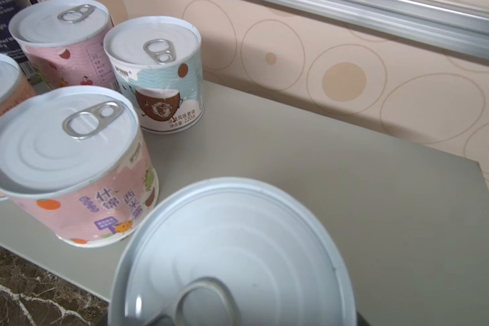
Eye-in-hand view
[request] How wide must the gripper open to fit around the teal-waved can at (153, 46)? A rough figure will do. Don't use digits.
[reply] Seven centimetres.
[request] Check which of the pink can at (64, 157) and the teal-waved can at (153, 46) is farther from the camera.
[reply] The teal-waved can.
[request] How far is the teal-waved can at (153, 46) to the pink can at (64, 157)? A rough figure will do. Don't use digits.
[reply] Eleven centimetres.
